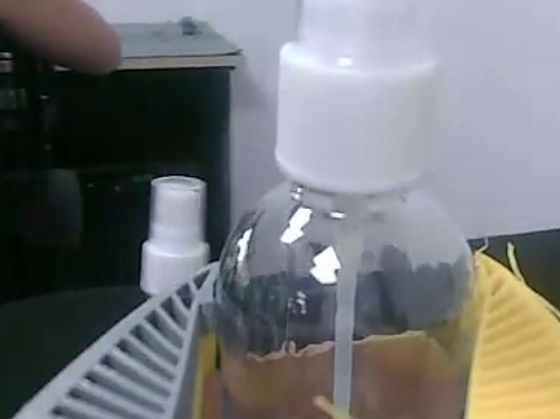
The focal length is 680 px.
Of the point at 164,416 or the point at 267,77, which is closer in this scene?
the point at 164,416

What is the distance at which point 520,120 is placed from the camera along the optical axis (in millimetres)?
1000

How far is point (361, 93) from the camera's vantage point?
95 millimetres

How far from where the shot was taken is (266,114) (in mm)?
1674

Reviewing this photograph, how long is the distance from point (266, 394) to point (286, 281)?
0.018 m

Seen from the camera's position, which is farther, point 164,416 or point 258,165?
point 258,165

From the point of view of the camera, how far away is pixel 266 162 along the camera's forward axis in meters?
1.724

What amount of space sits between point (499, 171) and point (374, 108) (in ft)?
3.380

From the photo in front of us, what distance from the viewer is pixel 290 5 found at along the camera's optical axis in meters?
1.513

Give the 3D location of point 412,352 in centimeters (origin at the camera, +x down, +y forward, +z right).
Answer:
(2.2, 10.5, 2.0)

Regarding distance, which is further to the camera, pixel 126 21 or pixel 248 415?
pixel 126 21

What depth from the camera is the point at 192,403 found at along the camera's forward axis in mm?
104

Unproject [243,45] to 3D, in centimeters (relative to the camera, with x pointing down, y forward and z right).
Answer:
(-39.7, 163.8, -8.8)

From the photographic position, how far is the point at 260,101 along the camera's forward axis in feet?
5.441

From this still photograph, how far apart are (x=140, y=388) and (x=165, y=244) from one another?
0.480ft

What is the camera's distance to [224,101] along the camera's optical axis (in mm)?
1617

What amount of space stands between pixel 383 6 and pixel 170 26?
1.686m

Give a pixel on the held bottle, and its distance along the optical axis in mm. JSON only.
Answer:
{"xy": [343, 310], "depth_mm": 102}
